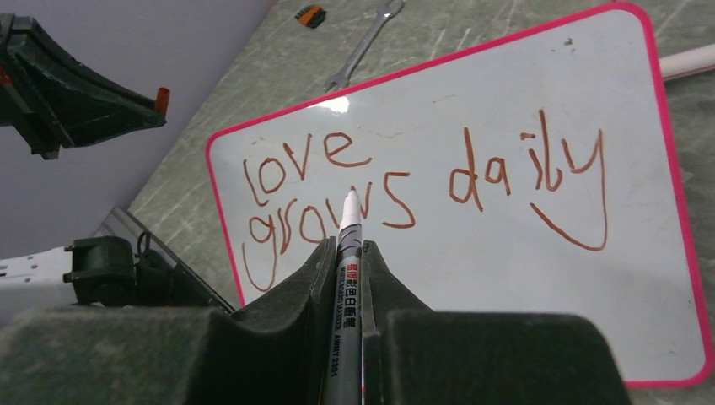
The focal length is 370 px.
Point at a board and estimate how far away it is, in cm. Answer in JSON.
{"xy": [500, 148], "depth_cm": 30.4}
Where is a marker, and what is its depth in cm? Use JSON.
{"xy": [341, 377], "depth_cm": 8.5}
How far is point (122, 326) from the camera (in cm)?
3.3
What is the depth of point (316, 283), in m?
0.098
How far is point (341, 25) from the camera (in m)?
0.700
